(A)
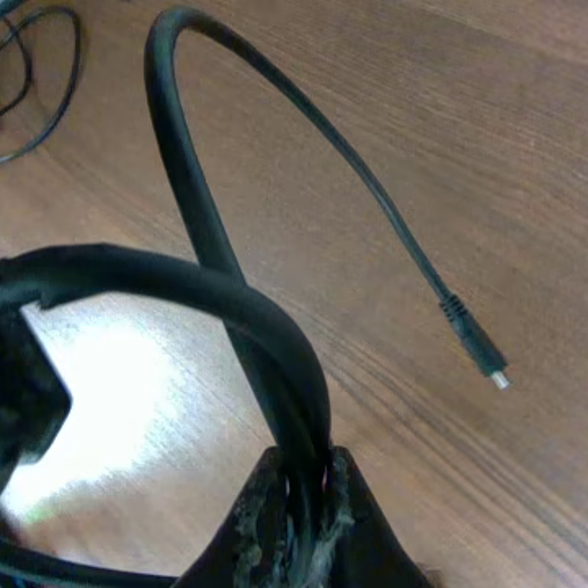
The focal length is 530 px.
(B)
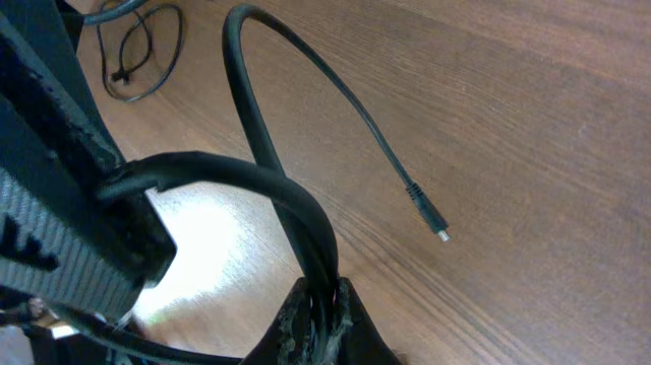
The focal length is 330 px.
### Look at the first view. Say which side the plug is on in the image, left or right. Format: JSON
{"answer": "right"}

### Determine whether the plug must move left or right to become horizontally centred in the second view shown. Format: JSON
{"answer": "left"}

